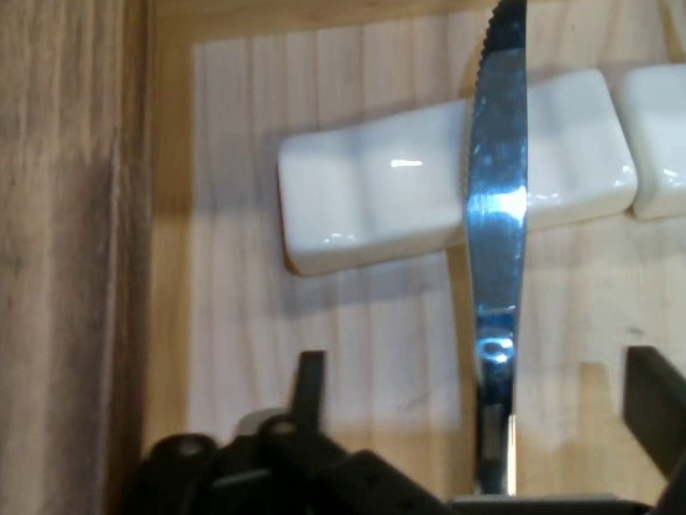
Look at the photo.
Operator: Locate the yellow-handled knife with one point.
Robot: I don't see the yellow-handled knife anywhere in the frame.
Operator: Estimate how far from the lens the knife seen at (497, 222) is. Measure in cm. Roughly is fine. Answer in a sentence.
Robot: Its depth is about 22 cm.
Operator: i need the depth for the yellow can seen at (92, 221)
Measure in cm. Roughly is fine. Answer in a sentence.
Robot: I don't see a yellow can.
